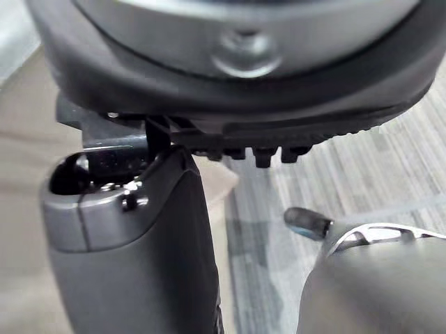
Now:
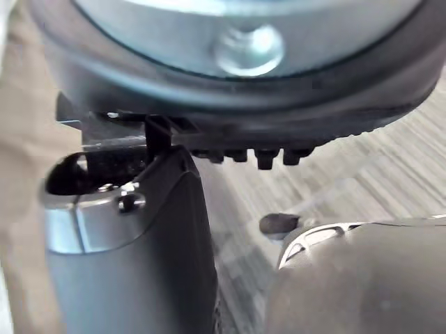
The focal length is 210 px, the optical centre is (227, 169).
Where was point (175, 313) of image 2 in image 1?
on the gripper
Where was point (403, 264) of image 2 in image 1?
out of view
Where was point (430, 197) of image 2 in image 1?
out of view
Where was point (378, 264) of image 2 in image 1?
out of view
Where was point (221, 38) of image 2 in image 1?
moved
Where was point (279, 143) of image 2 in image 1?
on the gripper
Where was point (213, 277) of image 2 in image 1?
on the gripper
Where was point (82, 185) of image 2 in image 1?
on the gripper
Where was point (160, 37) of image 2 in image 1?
moved
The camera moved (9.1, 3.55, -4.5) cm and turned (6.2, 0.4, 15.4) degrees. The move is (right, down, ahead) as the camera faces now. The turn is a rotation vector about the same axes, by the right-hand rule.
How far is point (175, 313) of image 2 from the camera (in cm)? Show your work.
Match in image 1: it moves with the camera, so can't triangulate
Estimated depth ≈ 5.9 cm
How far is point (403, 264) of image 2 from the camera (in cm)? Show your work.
Match in image 1: out of view, so can't triangulate
Estimated depth ≈ 9.7 cm
